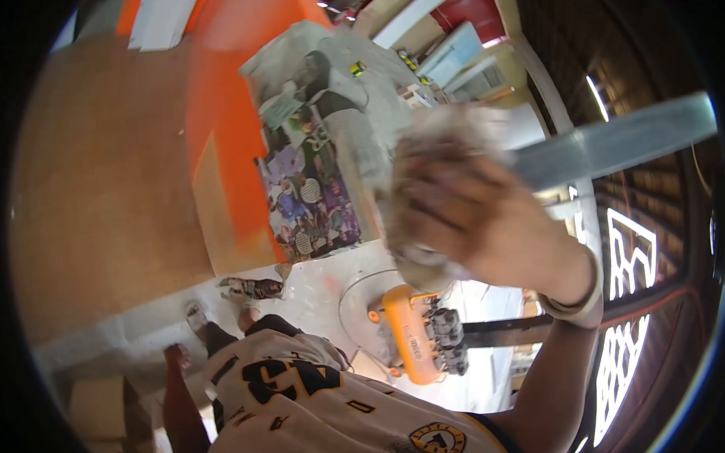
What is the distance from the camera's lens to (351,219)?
33.3cm

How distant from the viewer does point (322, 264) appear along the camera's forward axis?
1613 millimetres

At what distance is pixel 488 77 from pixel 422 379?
7.348m

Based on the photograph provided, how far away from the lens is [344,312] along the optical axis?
1665mm

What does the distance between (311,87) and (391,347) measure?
2107 millimetres

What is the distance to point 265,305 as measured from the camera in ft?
4.050

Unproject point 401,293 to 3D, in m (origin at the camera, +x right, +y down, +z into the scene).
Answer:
(0.279, 0.486, 1.660)

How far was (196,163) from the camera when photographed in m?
0.923

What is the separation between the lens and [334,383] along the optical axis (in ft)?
1.015

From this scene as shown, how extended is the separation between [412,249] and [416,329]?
160.9 cm

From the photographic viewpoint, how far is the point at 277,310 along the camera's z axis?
49.92 inches

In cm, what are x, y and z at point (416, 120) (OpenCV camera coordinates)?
(5.1, -10.2, 20.8)

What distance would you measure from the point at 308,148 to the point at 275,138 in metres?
0.076

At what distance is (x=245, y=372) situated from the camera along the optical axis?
350 millimetres

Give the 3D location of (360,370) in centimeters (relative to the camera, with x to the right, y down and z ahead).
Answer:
(-2.5, 105.3, 150.4)

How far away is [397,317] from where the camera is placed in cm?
167.3
